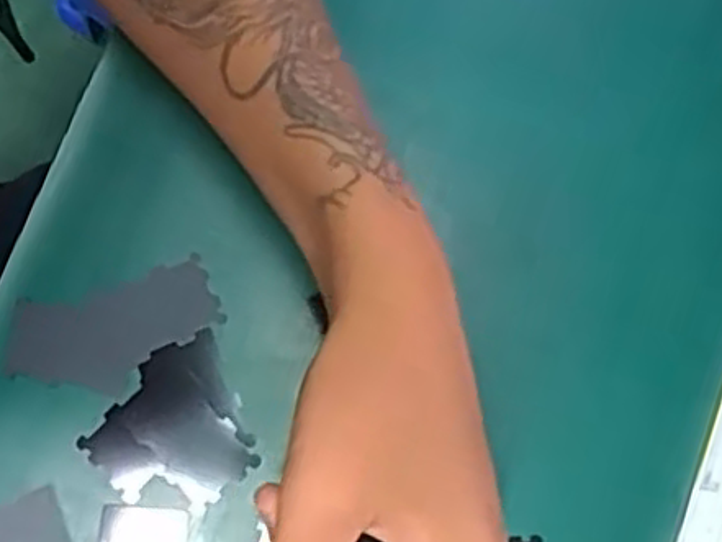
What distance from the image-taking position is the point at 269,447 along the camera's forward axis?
401 mm

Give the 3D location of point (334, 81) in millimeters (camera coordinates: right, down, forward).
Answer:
(-10, -67, 347)

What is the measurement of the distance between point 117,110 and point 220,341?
0.348 feet

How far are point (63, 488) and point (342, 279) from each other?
160 mm

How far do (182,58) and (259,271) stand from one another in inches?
3.74

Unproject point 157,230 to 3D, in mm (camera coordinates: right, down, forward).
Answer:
(-86, -17, 413)

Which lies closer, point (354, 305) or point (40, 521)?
point (354, 305)

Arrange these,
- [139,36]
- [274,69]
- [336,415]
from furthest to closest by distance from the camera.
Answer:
1. [139,36]
2. [274,69]
3. [336,415]

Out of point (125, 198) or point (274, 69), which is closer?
point (274, 69)

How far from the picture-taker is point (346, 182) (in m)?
0.33

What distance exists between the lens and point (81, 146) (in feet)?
1.35

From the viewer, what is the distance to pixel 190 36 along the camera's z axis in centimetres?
35.9

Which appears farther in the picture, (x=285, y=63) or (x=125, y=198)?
(x=125, y=198)

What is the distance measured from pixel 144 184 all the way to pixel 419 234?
14.0 cm

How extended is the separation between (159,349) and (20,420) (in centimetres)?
6.4

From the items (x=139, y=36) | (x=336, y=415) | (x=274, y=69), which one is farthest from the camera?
(x=139, y=36)

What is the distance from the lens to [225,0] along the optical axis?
350 millimetres

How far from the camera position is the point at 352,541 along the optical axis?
30.8cm

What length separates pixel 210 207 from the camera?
414 mm

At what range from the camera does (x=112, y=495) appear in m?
0.40

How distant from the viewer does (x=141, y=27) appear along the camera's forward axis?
0.38 m

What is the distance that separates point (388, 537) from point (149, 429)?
0.14m

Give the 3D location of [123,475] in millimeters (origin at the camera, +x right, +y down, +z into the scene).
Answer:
(-97, 84, 399)
